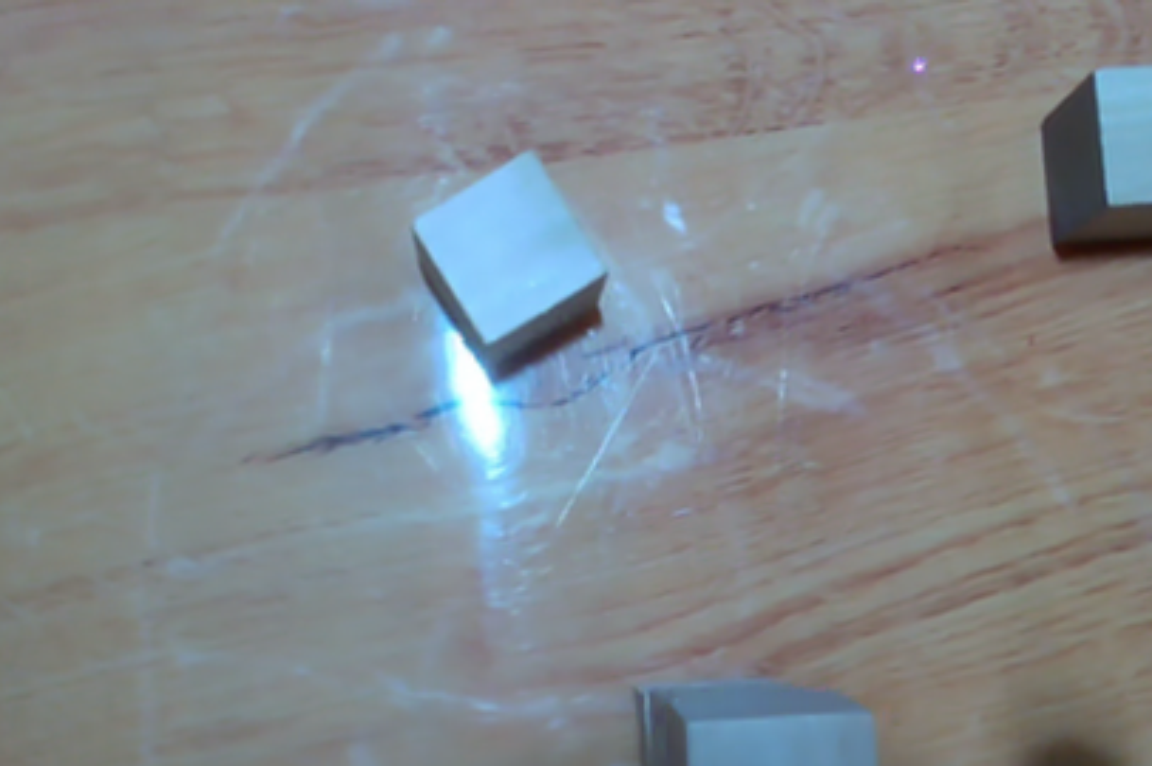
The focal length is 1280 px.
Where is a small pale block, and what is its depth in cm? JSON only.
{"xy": [1144, 137], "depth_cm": 26.5}
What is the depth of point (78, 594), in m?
0.286
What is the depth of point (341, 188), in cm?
29.2
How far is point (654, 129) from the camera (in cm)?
29.4
